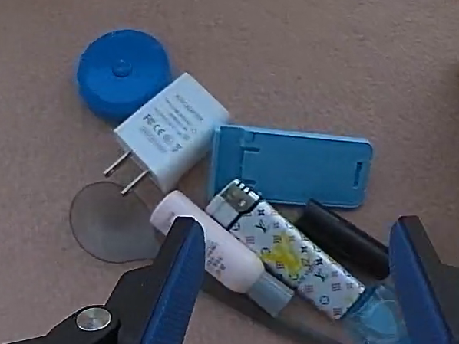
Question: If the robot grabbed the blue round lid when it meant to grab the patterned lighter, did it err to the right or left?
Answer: Left.

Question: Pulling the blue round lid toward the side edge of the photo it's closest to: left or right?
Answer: Left.

